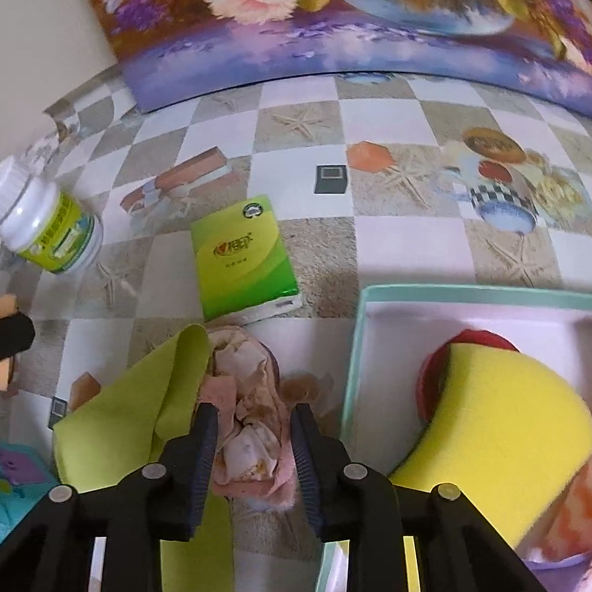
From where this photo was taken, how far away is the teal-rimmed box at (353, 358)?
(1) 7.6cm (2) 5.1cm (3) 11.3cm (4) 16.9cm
(3) 11.3cm
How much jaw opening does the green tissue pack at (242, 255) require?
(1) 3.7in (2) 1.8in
(2) 1.8in
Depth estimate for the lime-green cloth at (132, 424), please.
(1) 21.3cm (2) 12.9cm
(2) 12.9cm
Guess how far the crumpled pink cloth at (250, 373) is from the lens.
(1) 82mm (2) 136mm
(2) 136mm
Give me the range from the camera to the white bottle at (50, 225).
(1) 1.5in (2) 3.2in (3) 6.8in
(3) 6.8in
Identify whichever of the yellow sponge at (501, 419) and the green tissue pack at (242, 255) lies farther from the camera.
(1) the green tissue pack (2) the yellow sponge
(1) the green tissue pack
